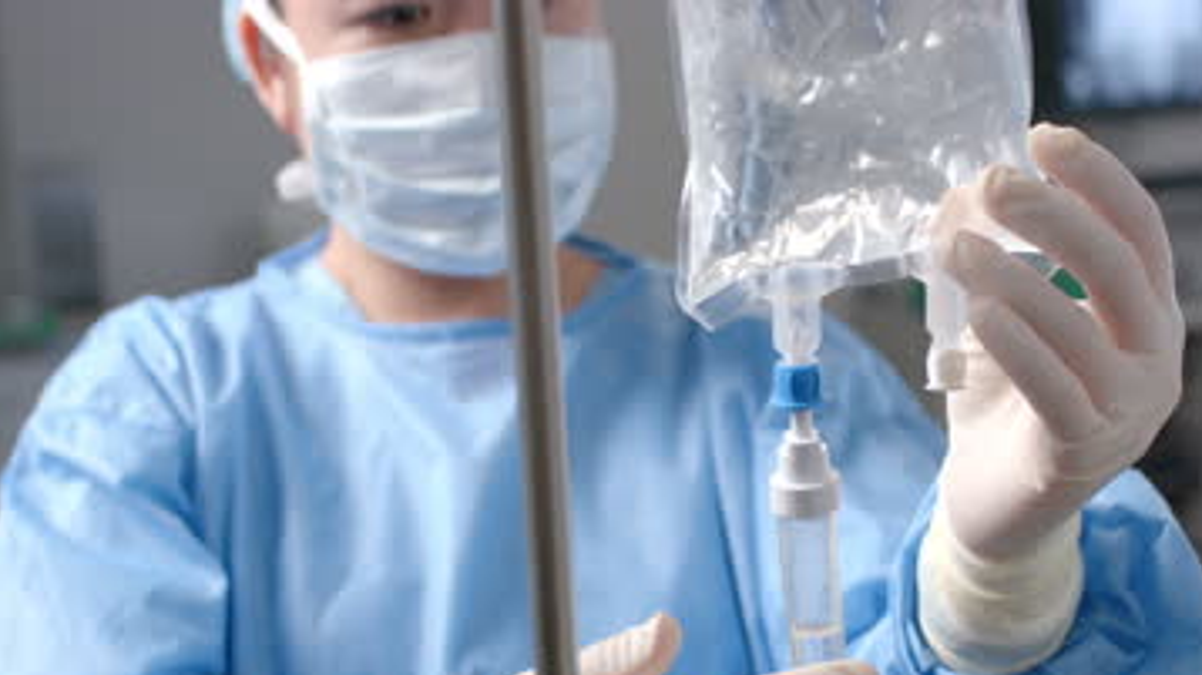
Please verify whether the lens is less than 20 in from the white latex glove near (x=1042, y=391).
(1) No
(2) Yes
(1)

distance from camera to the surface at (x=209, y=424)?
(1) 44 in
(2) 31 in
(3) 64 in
(1)

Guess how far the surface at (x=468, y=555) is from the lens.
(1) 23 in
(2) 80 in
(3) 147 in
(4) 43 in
(4)

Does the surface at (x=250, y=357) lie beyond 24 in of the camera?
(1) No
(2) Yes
(2)

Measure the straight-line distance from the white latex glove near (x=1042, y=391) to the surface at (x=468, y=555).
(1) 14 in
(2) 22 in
(1)

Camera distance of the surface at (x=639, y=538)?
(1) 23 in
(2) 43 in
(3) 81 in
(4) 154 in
(2)

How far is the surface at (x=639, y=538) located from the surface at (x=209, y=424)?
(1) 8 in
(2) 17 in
(1)

